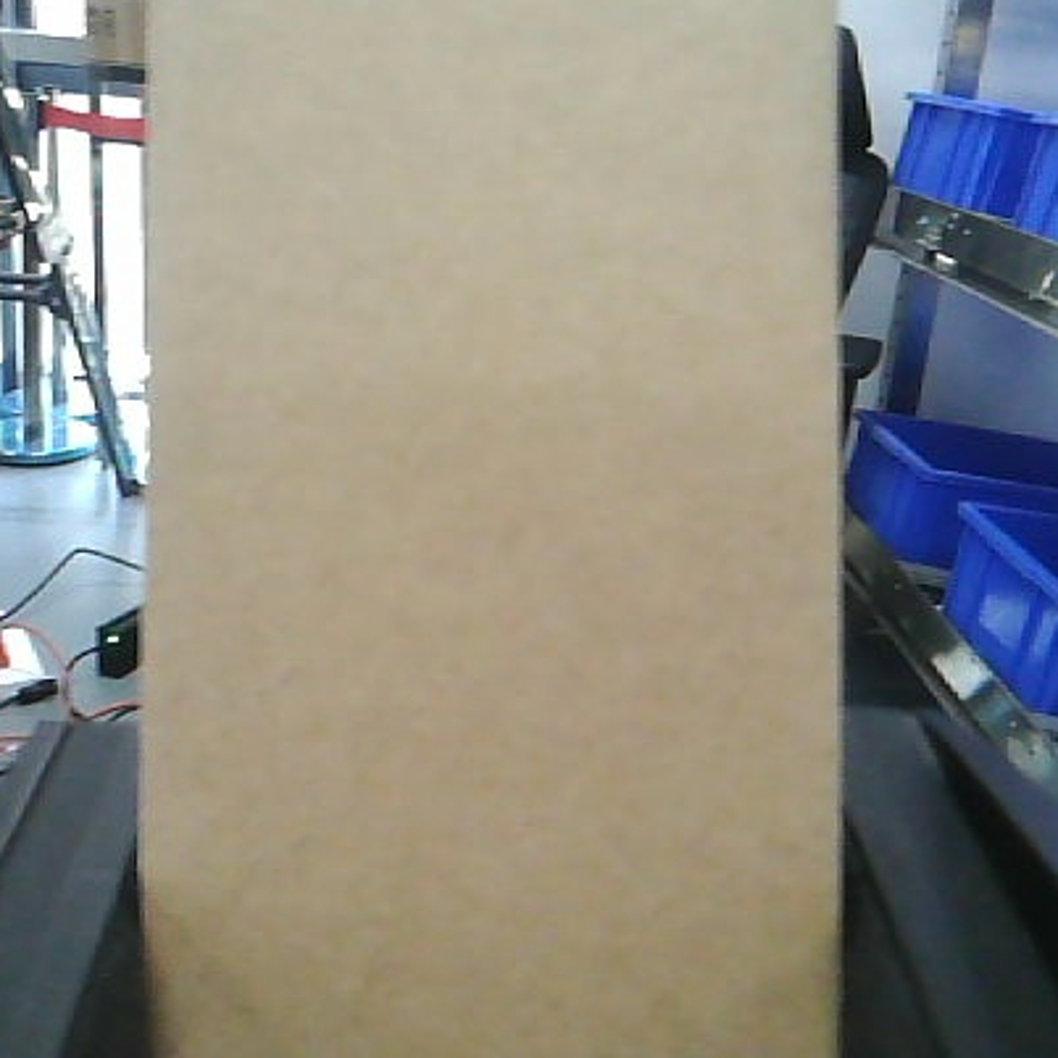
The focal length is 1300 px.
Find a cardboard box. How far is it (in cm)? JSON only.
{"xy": [496, 435], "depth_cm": 8.2}
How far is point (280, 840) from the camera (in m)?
0.081
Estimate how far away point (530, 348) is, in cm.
8.2
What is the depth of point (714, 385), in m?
0.082
